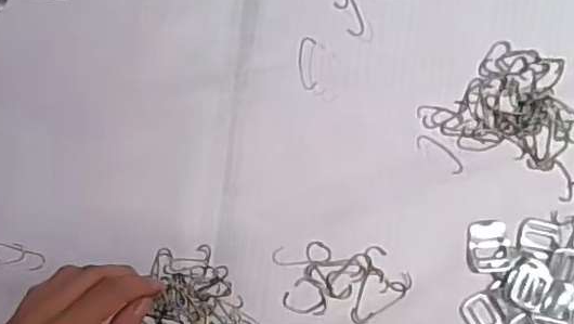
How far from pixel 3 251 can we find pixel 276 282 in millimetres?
215

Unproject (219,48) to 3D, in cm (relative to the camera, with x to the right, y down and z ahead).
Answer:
(-5.5, -9.0, 48.5)

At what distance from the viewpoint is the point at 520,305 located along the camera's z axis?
478 mm

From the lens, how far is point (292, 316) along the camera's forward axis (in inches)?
18.40

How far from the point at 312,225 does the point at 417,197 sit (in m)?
0.083

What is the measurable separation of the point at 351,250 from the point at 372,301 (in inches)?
1.62

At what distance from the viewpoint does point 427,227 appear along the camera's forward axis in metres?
0.489

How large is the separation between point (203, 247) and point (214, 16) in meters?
0.183

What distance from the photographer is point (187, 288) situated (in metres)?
0.458

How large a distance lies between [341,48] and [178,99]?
0.134 meters

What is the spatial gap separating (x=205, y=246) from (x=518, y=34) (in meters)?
0.296

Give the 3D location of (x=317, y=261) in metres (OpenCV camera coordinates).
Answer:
(0.022, 0.077, 0.476)

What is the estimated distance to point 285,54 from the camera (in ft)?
1.607

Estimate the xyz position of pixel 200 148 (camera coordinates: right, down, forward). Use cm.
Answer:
(-6.9, -1.0, 47.6)

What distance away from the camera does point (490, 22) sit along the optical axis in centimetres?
52.0

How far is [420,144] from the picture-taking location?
1.630ft

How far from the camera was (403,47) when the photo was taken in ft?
1.659

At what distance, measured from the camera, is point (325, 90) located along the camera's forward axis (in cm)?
49.2
